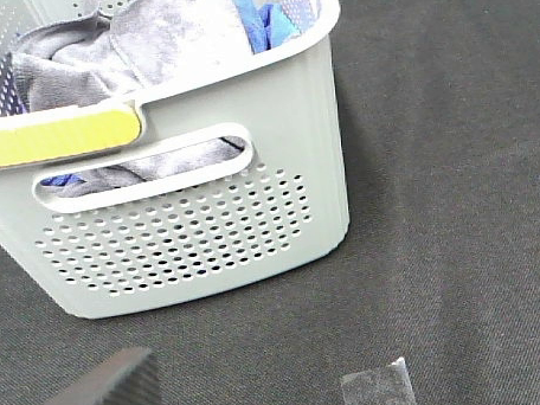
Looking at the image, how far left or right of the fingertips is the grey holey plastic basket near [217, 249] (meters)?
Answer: 0.091 to the left
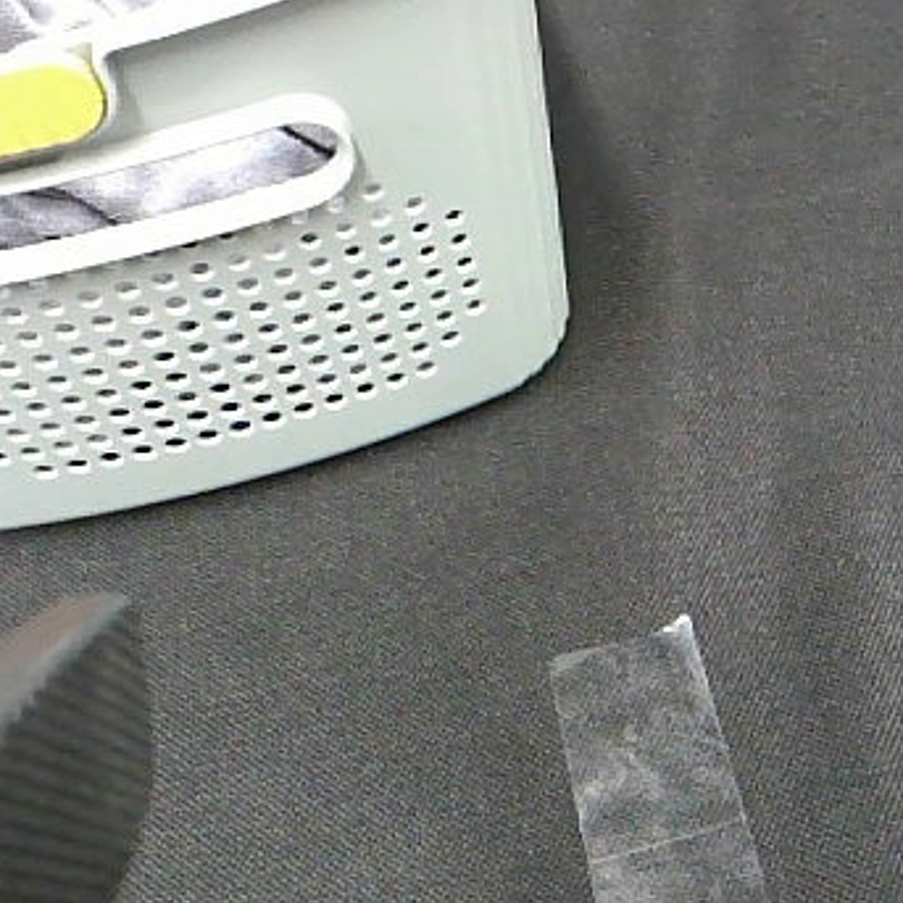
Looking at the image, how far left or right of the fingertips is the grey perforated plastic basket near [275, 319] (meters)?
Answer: 0.087 to the left
